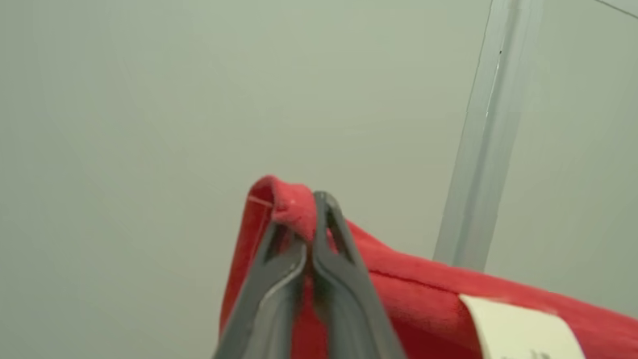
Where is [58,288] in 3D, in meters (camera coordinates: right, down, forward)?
(-0.260, 0.109, 0.370)

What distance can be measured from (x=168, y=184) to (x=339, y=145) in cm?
19.6

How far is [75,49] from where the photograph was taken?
37.1 centimetres

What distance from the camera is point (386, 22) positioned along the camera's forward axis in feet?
1.561

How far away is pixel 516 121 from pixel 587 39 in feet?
0.535

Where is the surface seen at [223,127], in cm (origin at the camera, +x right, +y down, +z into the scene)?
(-10.3, -5.7, 41.9)

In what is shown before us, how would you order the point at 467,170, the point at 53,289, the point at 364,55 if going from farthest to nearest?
the point at 467,170 > the point at 364,55 > the point at 53,289

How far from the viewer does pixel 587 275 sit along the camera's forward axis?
0.571 metres

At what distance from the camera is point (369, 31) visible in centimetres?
46.9

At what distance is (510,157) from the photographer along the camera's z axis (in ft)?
1.746

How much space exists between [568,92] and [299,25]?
37.9 centimetres

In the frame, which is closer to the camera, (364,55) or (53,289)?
(53,289)

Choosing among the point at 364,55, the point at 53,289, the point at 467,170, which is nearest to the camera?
the point at 53,289

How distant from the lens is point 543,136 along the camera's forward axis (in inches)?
21.39

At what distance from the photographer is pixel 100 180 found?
1.249ft

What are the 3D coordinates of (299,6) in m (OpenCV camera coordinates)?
(-0.022, -0.195, 0.443)

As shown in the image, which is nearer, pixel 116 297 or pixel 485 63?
pixel 116 297

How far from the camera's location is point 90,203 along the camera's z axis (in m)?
0.378

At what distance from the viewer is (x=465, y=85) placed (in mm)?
510

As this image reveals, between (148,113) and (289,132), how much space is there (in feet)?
0.497

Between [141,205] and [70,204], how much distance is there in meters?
0.068

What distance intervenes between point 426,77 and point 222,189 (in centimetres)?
28.1

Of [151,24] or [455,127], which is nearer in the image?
[151,24]
